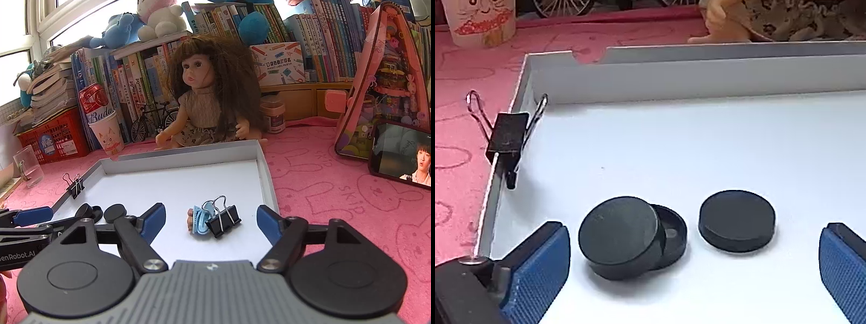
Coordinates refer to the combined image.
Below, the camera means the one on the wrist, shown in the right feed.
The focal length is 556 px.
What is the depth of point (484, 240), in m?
0.184
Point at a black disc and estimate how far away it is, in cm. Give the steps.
Location: (737, 221)
Edges: (698, 222), (775, 222)
Apparent size = 775 - 698 = 77 px
Physical size ≈ 3.3 cm
Depth = focal length × physical size / apparent size = 556 × 3.3 / 77 = 23.8 cm
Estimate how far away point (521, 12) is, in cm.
47.9
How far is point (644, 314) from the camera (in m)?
0.193
